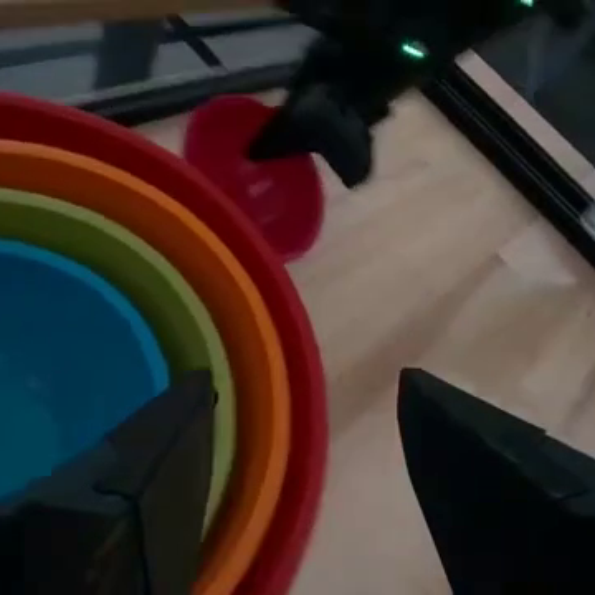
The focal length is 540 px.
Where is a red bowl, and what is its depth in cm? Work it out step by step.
Pixel: (271, 187)
Endpoints: (201, 106), (320, 224)
Size in pixels = sqrt((320 - 201)^2 + (224 - 106)^2) = 168 px
Physical size ≈ 12.0 cm
Distance from the camera = focal length * physical size / size in pixels = 540 * 12.0 / 168 = 38.6 cm
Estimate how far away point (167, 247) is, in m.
0.265
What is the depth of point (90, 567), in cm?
4.7
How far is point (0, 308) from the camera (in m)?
0.243
